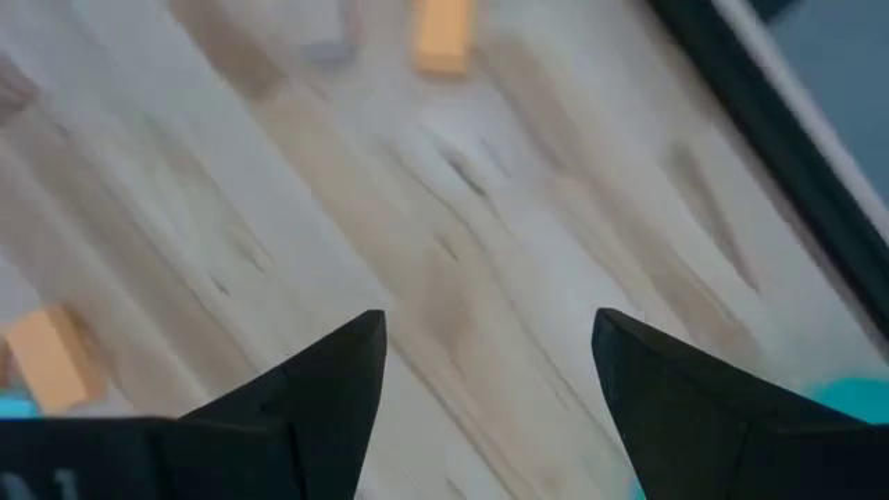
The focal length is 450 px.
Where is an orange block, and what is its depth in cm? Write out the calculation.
Position in the image: (60, 374)
Edge pixels: (30, 314), (76, 403)
Size in the image = √((76 − 30)² + (403 − 314)²) = 100 px
Physical size ≈ 5.9 cm
Depth = focal length × physical size / size in the image = 450 × 5.9 / 100 = 26.6 cm
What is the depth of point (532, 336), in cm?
28.0
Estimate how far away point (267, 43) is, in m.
0.27
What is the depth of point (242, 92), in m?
0.27
